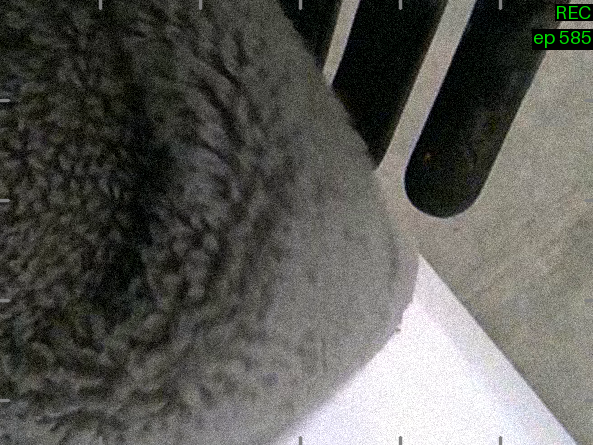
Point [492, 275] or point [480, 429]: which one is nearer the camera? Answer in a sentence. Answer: The closer one is point [480, 429].
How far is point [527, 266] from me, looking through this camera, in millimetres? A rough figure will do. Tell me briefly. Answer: Approximately 618 mm.
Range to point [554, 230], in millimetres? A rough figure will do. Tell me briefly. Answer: Around 613 mm.
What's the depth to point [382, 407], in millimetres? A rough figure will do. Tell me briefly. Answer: Somewhere near 270 mm.
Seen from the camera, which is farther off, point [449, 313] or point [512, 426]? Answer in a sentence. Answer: It's point [449, 313].
